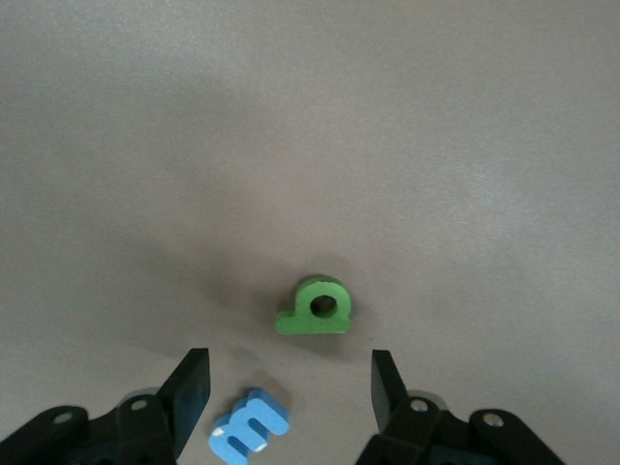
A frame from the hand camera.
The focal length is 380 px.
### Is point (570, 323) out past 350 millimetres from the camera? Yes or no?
No.

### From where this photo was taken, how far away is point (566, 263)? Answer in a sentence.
Along the camera's viewing axis, point (566, 263) is 165 millimetres out.

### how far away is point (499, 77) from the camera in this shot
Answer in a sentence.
From the viewpoint of this photo, point (499, 77) is 147 millimetres away.

